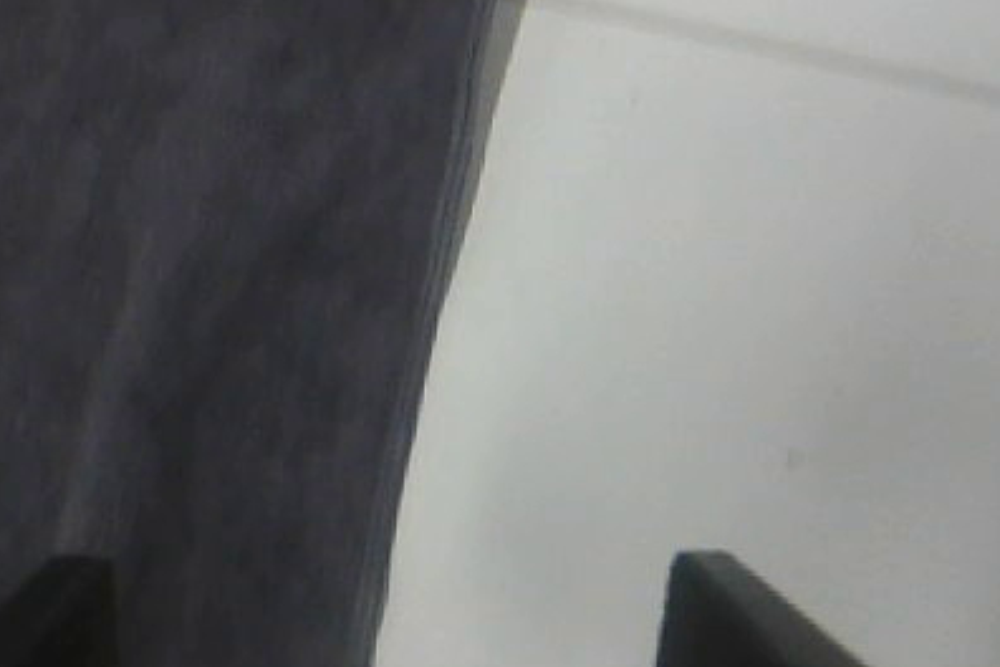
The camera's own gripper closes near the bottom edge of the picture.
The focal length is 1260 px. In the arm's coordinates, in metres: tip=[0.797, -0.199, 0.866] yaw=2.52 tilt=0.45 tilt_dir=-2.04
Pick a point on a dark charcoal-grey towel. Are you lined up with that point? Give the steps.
Dark charcoal-grey towel: pixel (21, 94)
Going straight down, the gripper lands at: (415, 525)
Offset right in the image ≈ -0.087 m
Offset up in the image ≈ 0.092 m
Image right, in the arm's axes = (cos(yaw), sin(yaw)) = (cos(2.52), sin(2.52)) = (-0.813, 0.582)
Image up, in the arm's axes = (-sin(yaw), cos(yaw)) = (-0.582, -0.813)
Move = offset right · image right + offset up · image up = -0.087 · (-0.813, 0.582) + 0.092 · (-0.582, -0.813) = (0.017, -0.125) m
New position = tip + move = (0.797, -0.199) + (0.017, -0.125) = (0.814, -0.324) m
Distance to move = √(0.017² + (-0.125)²) = 0.126 m
Lined up (within 0.02 m)? 0.126 ≥ 0.02, so no
